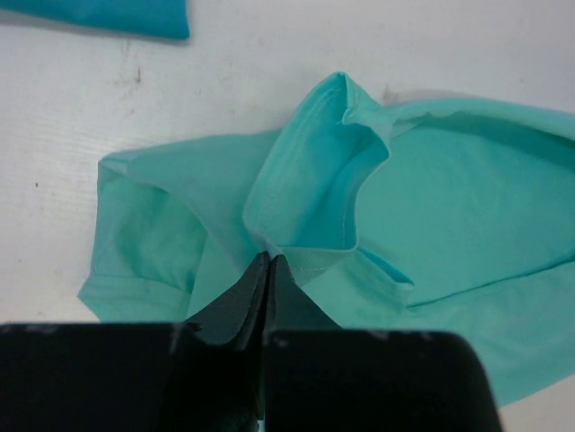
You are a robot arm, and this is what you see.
distance from the surface at 199,232 to the surface at 298,173? In inches, please. A rough figure will do. -> about 3 inches
Tell me which of the surface at 199,232 and the surface at 524,98 sits nearer to the lens. -> the surface at 199,232
how much further is the surface at 124,93 than the surface at 259,277 from the cam
In inches, please. A rough figure will do. -> about 5 inches
How far does the camera sit from the surface at 504,403? In inches, please. A rough figure will do. -> about 13 inches
So how far away from us is the surface at 518,81 in this picture? In inches, please. A rough figure will do. -> about 13 inches
